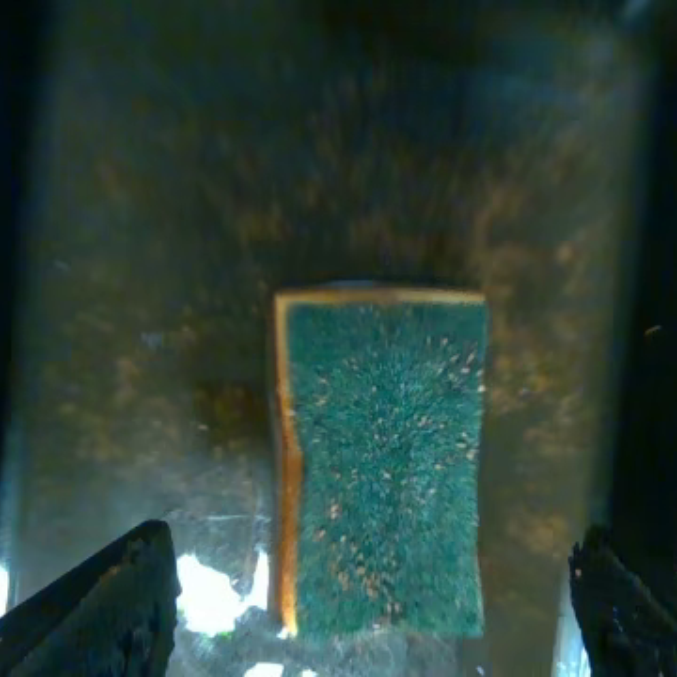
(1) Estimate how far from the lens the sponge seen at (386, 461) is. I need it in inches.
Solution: ~6.0 inches.
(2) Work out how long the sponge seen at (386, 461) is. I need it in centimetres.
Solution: ~8.6 centimetres.
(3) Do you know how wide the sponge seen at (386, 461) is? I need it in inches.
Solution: ~2.0 inches.
